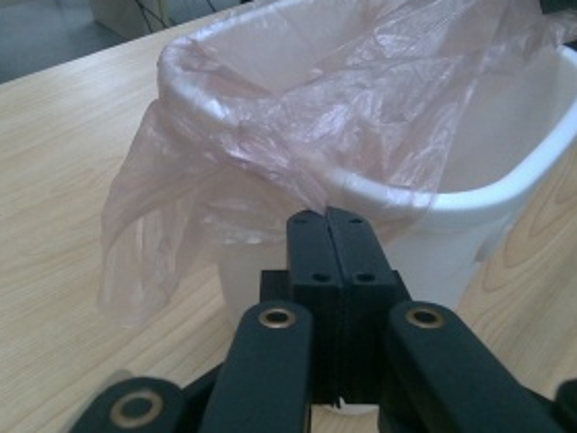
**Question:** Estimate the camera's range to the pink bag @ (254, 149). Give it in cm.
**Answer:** Looks like 12 cm.

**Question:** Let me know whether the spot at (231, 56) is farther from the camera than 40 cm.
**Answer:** no

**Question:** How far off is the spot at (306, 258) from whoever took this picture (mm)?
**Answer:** Somewhere near 86 mm.

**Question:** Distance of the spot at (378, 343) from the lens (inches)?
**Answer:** 3 in or so.

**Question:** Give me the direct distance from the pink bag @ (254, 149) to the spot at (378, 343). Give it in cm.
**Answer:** About 6 cm apart.

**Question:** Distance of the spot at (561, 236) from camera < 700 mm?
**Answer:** yes

